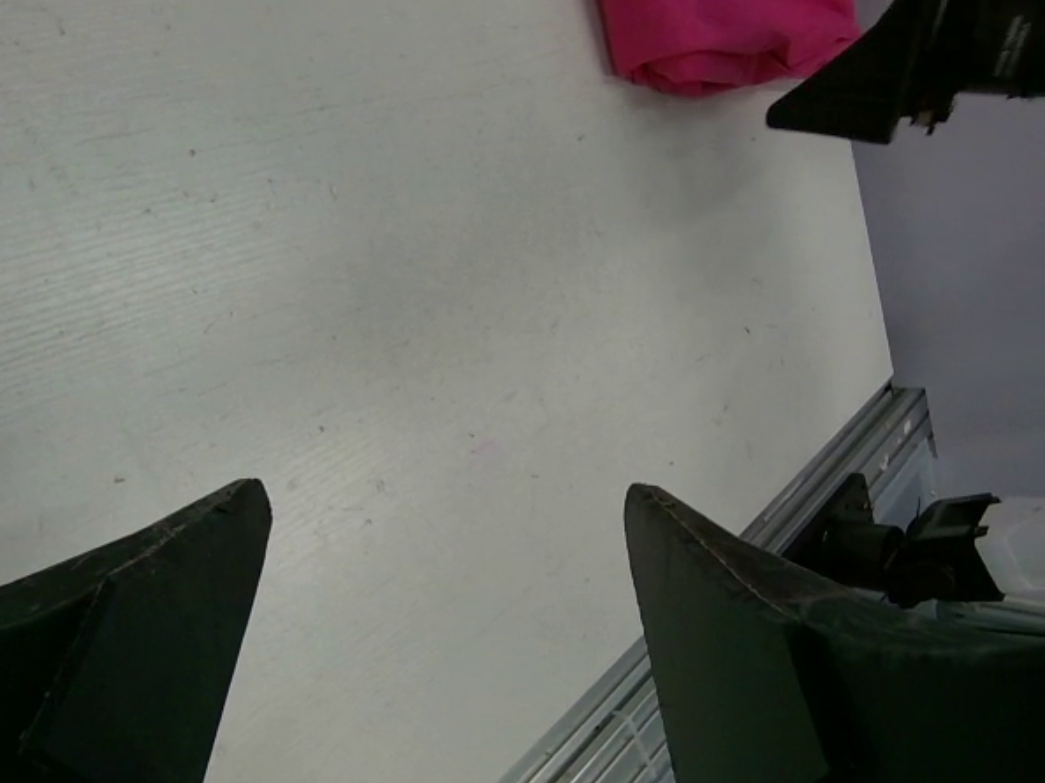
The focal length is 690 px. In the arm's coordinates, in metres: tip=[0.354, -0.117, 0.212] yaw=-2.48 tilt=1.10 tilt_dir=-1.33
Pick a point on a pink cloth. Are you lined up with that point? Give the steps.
Pink cloth: at (686, 44)
Where the gripper would land if it went straight down: (181, 481)
Gap right in the image ≈ 0.283 m
Gap up in the image ≈ 0.278 m
Image right, in the arm's axes = (cos(yaw), sin(yaw)) = (cos(-2.48), sin(-2.48)) = (-0.789, -0.614)
Image up, in the arm's axes = (-sin(yaw), cos(yaw)) = (0.614, -0.789)
Move = gap right · image right + gap up · image up = 0.283 · (-0.789, -0.614) + 0.278 · (0.614, -0.789) = (-0.053, -0.393) m
New position = tip + move = (0.354, -0.117) + (-0.053, -0.393) = (0.301, -0.510) m
Length of the move = √((-0.053)² + (-0.393)²) = 0.397 m
Lined up (within 0.02 m)? 0.397 ≥ 0.02, so no
